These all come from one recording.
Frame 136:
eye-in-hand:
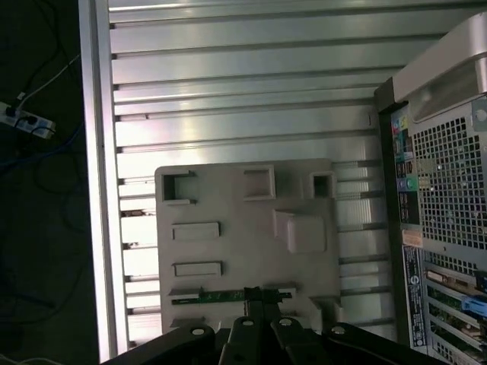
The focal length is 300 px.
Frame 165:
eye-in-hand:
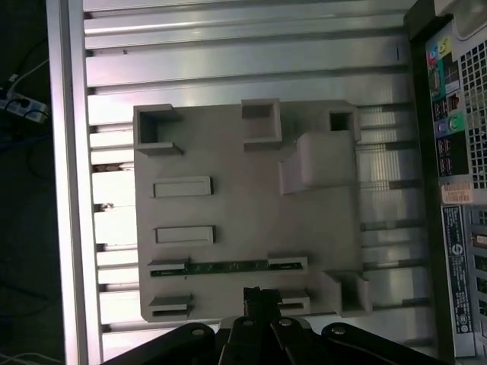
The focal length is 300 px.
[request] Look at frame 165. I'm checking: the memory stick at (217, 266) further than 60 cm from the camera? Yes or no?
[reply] No.
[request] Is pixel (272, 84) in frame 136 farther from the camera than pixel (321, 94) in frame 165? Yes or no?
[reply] Yes.
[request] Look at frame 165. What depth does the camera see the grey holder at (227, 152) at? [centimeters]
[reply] 29.4 cm.
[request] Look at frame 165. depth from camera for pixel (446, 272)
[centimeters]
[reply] 28.3 cm.
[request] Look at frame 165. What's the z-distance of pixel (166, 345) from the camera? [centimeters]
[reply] 9.7 cm.
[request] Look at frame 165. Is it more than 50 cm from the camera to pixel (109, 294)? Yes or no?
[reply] No.
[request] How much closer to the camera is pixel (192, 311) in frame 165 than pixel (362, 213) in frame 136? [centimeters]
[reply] 8.5 cm.
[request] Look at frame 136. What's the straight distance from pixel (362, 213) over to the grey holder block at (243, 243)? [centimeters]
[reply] 15.3 cm.
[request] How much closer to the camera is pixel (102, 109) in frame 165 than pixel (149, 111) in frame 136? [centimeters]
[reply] 7.2 cm.
